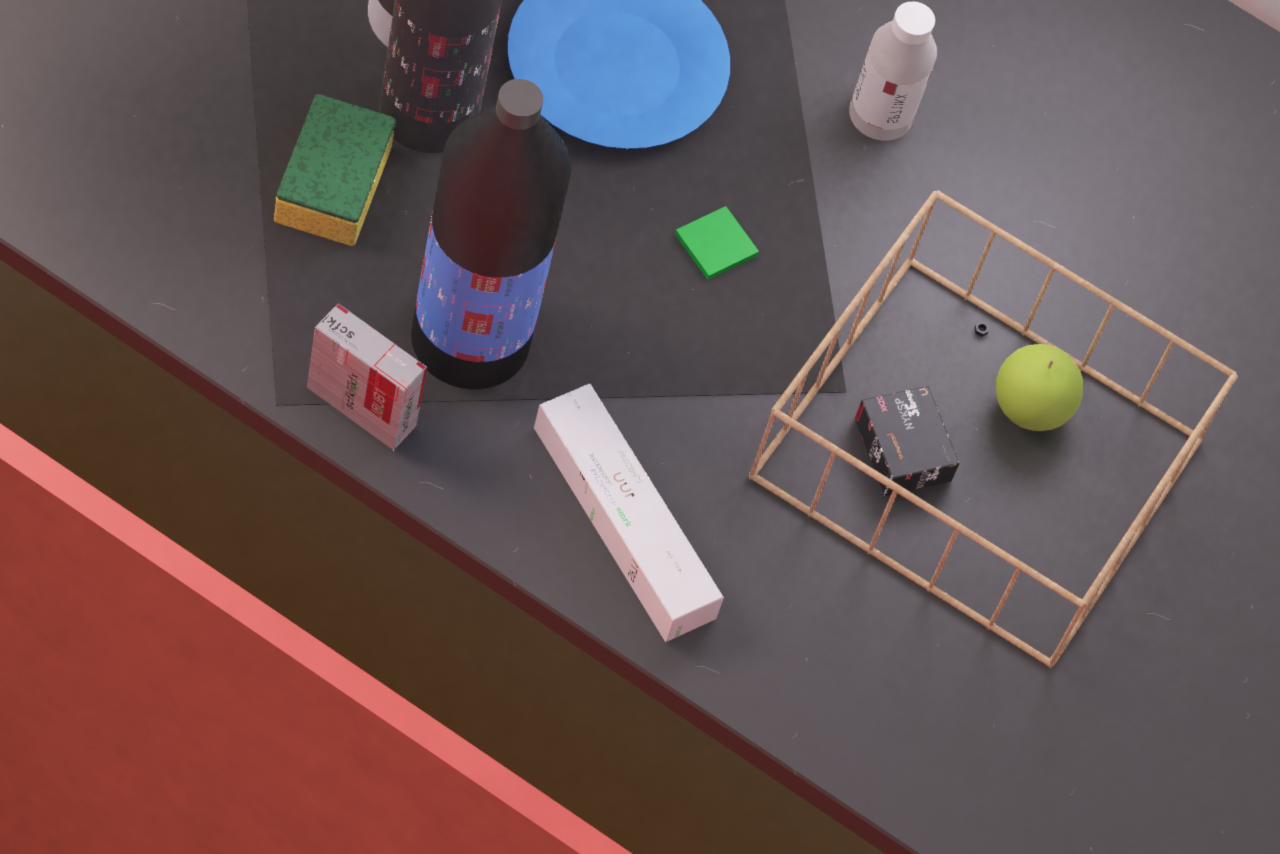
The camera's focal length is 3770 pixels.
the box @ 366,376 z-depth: 2.65 m
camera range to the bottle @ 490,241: 2.57 m
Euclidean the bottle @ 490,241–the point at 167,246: 0.31 m
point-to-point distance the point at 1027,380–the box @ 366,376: 0.49 m
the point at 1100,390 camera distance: 2.82 m
